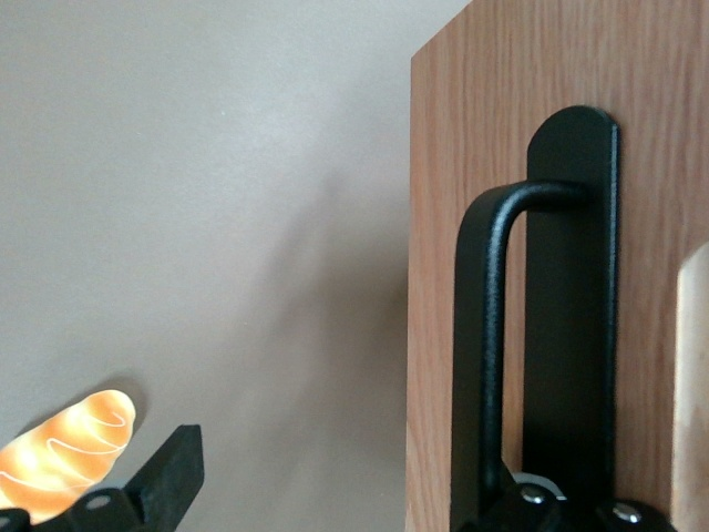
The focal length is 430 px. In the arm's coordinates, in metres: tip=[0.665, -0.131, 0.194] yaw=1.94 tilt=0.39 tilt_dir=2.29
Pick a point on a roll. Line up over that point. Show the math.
Roll: pixel (67, 449)
Spot straight below the gripper: (254, 331)
Error right in the image ≈ -0.125 m
Error up in the image ≈ -0.066 m
Image right, in the arm's axes = (cos(yaw), sin(yaw)) = (cos(1.94), sin(1.94)) = (-0.361, 0.933)
Image up, in the arm's axes = (-sin(yaw), cos(yaw)) = (-0.933, -0.361)
Move = error right × image right + error up × image up = -0.125 × (-0.361, 0.933) + (-0.066) × (-0.933, -0.361) = (0.107, -0.093) m
Goal = tip + move = (0.665, -0.131) + (0.107, -0.093) = (0.772, -0.224) m
Length of the move = √(0.107² + (-0.093)²) = 0.142 m
Lined up before the move (within 0.02 m)? 0.142 ≥ 0.02, so no
